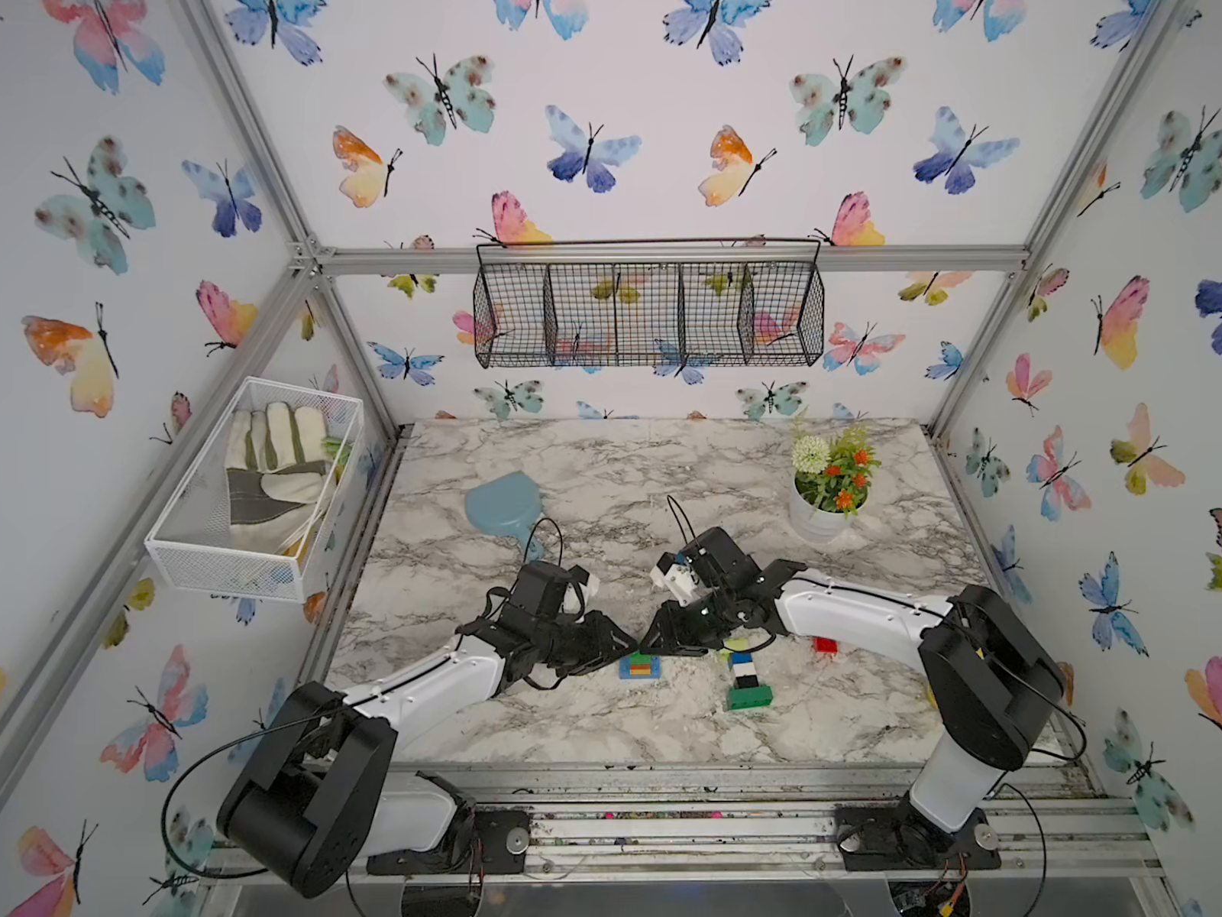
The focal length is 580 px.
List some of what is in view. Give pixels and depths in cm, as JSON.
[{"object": "green long lego brick", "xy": [740, 697], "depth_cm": 85.8}, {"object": "work glove white grey", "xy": [276, 462], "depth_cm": 78.5}]
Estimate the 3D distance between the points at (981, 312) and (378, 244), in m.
1.06
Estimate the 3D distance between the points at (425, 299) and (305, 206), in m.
0.21
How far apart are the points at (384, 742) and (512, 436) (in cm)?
84.7
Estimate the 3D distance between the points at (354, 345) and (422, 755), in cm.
73.0
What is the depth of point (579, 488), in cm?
113.6
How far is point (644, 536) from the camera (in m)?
1.06
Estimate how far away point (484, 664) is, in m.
0.60
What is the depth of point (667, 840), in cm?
76.6
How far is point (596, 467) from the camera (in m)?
1.18
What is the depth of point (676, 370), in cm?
116.8
